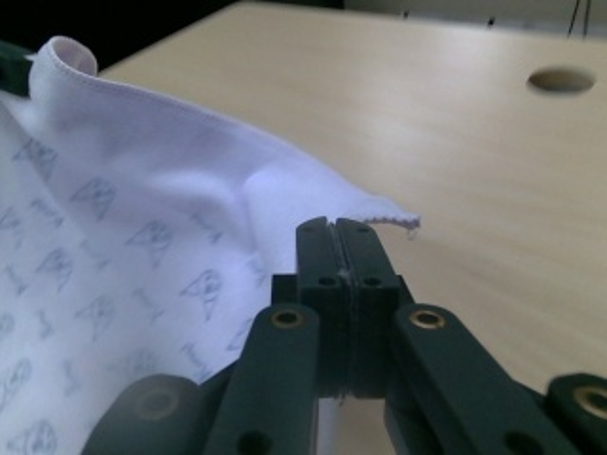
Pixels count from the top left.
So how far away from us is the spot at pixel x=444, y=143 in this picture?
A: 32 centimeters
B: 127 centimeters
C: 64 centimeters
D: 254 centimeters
A
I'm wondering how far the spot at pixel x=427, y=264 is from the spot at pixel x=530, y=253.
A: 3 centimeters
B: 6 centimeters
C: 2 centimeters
B
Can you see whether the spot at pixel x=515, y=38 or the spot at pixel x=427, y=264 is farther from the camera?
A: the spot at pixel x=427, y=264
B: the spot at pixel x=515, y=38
B
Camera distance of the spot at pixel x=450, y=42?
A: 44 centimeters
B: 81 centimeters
A
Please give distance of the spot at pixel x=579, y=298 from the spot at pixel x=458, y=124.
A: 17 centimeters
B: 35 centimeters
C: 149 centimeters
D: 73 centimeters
A
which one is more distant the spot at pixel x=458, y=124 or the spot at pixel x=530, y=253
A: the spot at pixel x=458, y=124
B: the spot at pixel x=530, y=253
A
